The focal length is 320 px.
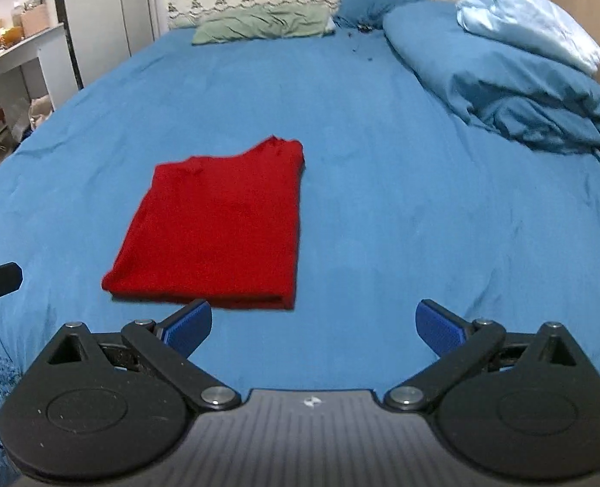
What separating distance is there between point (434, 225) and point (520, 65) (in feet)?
1.511

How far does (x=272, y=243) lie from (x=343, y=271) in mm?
82

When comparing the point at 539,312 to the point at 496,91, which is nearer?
the point at 539,312

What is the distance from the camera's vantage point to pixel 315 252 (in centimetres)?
34.8

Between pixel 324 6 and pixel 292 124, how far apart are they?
122.5 cm

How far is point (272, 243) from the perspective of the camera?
0.349m

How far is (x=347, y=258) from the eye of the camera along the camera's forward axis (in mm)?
343

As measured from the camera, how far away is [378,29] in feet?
4.119

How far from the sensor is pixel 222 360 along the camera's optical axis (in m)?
0.258

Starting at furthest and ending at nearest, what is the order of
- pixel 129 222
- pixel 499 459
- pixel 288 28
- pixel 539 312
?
pixel 288 28 > pixel 129 222 > pixel 539 312 > pixel 499 459

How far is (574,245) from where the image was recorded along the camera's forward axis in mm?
336

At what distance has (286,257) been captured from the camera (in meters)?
0.333

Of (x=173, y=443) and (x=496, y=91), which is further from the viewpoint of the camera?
(x=496, y=91)

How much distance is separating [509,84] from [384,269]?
497mm

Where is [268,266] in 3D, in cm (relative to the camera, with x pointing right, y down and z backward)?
(-3.2, 2.3, -32.5)

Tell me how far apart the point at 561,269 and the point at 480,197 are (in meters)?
0.164

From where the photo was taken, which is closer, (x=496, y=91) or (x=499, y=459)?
(x=499, y=459)

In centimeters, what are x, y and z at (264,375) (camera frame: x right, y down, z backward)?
(-3.0, 10.9, -24.8)

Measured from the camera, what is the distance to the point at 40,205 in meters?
0.427

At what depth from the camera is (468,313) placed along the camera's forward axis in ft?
0.928

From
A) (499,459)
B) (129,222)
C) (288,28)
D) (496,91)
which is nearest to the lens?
(499,459)

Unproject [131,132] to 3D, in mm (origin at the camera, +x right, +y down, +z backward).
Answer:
(-369, -242, -608)

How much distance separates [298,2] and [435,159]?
4.534 feet
